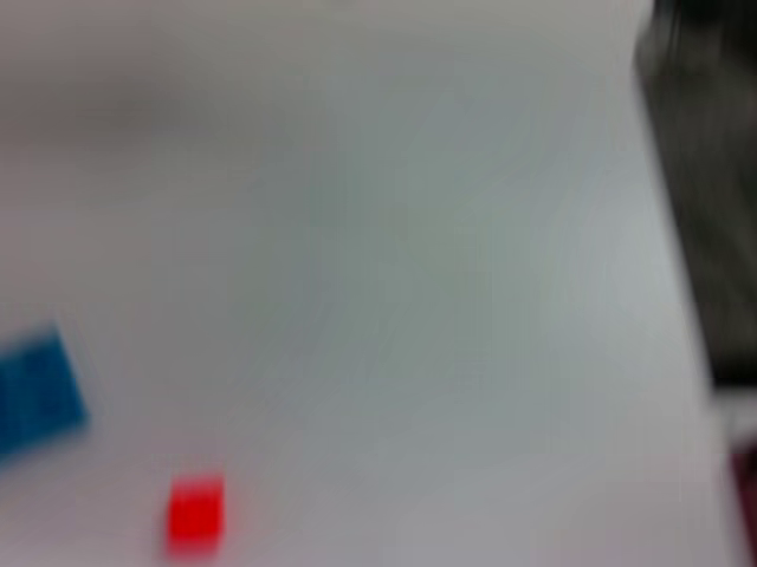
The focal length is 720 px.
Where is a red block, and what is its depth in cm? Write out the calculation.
Position in the image: (195, 512)
Endpoints: (168, 516), (225, 516)
Apparent size = 225 - 168 = 57 px
Real size ≈ 1.8 cm
Distance from the camera = focal length × real size / apparent size = 720 × 1.8 / 57 = 22.7 cm
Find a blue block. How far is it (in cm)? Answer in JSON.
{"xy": [36, 396], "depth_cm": 24.4}
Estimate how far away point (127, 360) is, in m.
0.26
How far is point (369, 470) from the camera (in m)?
0.26
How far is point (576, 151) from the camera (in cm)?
34.2
